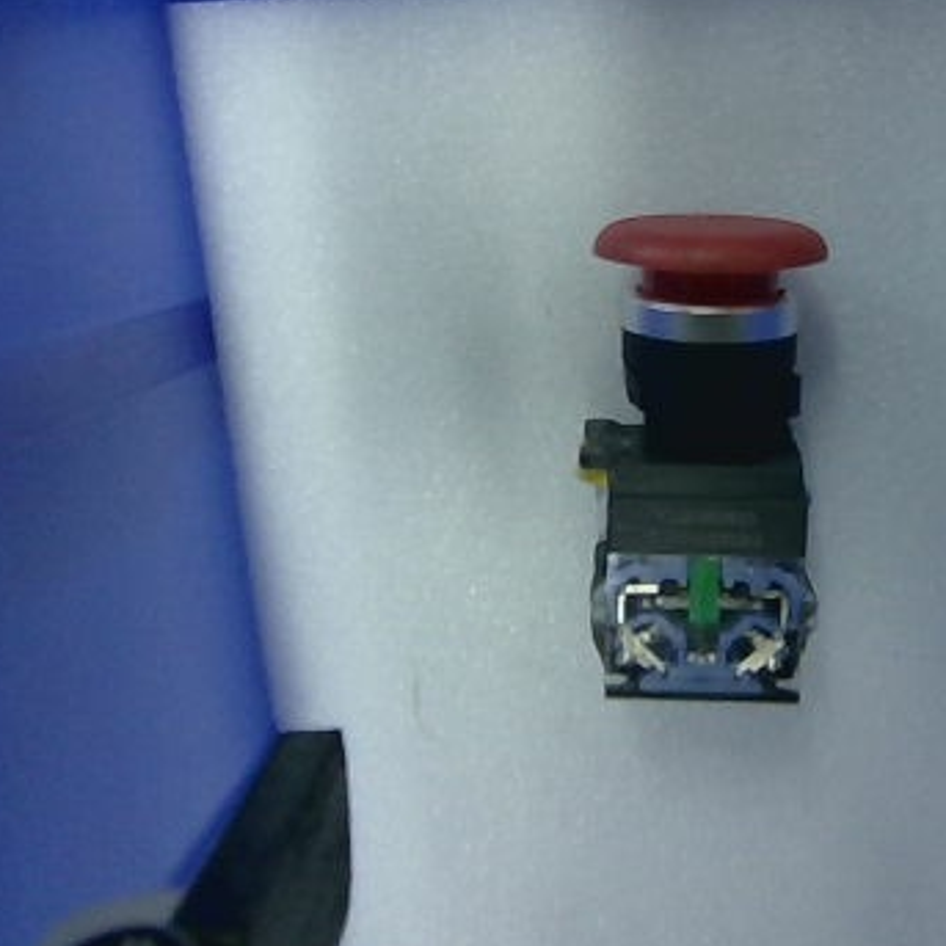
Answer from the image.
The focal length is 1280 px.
Is the gripper going to be short of the red button even after moving 9 cm in the direction it points?

No

Which way and how far, horizontally and vertically, to line the fingers up with the red button? Tell me briefly.

Slide 0.6 cm left and 5.9 cm up.

